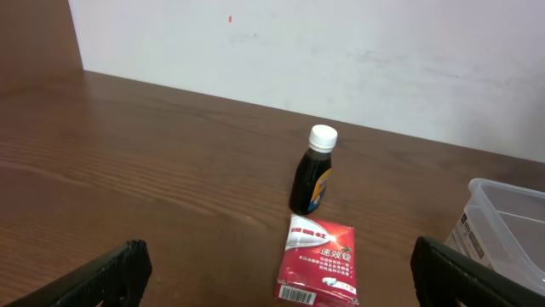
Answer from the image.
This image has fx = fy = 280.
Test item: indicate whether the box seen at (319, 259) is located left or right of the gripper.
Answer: right
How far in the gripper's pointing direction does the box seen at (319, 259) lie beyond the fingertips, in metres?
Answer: 0.115 metres
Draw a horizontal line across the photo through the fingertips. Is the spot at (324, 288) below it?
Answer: yes
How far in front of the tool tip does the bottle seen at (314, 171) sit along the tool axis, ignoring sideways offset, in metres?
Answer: 0.208 metres
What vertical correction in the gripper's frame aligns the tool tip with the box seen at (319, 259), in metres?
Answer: down 0.126 metres
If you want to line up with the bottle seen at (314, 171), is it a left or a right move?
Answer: right
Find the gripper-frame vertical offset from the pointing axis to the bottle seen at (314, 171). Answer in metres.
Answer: down 0.087 metres
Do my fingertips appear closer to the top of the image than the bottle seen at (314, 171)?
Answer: no
